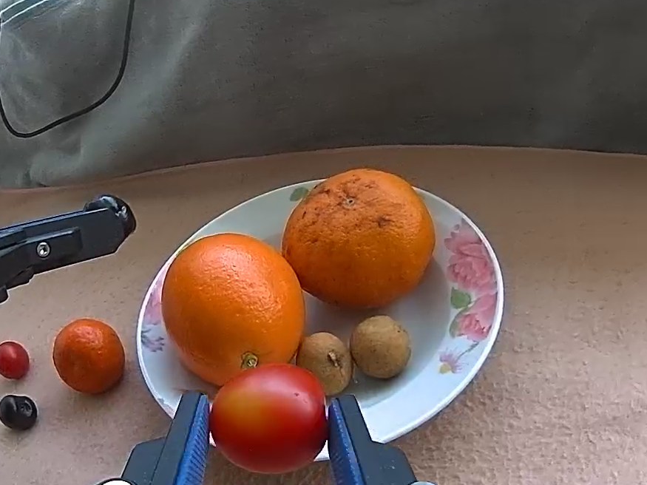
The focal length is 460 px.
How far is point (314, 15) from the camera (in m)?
0.246
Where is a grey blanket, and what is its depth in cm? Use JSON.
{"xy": [408, 45], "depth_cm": 24.6}
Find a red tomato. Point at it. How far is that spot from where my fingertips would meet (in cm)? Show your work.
Where the fingertips would meet: at (266, 416), depth ≈ 12.9 cm
Red tomato: at (270, 411), depth ≈ 11.1 cm
Ahead = object depth − fingertip depth = 11.1 − 12.9 = -1.8 cm
Right of the fingertips ≈ 0.1 cm
Down from the fingertips ≈ -0.7 cm
Total distance = √(ahead² + right² + down²) = √((-1.8)² + 0.1² + (-0.7)²) = 1.9 cm
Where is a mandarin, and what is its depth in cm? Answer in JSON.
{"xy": [88, 357], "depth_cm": 22.5}
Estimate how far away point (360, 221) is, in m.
0.195
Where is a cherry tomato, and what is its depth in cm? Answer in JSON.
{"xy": [12, 359], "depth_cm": 26.0}
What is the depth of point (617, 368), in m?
0.163
